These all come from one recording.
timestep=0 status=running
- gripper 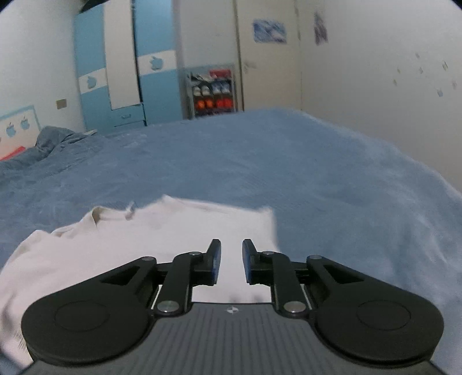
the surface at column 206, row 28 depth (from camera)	2.0 metres
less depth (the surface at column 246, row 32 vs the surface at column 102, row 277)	the surface at column 102, row 277
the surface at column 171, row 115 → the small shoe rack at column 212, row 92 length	0.6 metres
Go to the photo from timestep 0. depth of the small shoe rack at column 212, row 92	2.4 metres
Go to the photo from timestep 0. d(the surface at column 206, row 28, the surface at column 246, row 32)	0.5 metres
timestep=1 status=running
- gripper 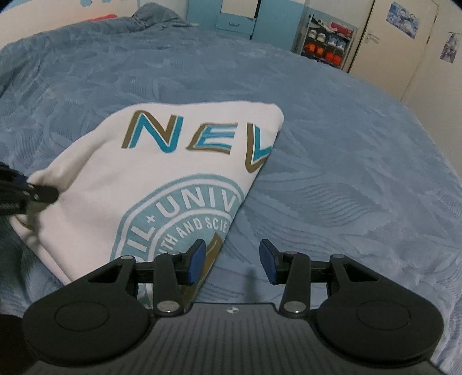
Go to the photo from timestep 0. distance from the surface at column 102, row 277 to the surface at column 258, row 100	2.8 metres
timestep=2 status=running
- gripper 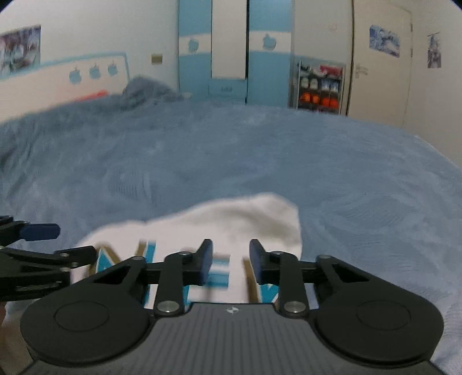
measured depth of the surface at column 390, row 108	2.0 metres
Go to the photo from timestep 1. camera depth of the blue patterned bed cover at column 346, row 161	0.3 metres
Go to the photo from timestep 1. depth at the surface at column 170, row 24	1.0 metres
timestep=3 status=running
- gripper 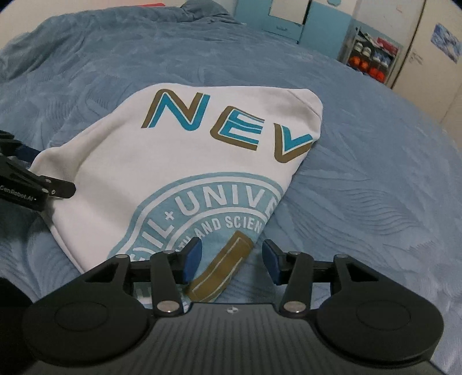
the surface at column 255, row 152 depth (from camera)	0.2 metres
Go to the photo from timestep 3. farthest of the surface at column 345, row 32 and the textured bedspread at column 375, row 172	the surface at column 345, row 32
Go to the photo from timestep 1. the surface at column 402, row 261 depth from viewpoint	0.2 metres
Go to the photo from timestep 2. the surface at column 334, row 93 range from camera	2.1 metres
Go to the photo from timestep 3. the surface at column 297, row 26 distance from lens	1.6 metres
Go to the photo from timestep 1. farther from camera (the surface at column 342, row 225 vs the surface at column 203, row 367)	the surface at column 342, row 225
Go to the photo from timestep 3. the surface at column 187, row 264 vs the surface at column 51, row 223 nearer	the surface at column 187, row 264
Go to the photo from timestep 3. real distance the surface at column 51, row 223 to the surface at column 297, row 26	2.4 metres
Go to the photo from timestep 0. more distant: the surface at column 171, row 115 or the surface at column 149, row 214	the surface at column 171, row 115
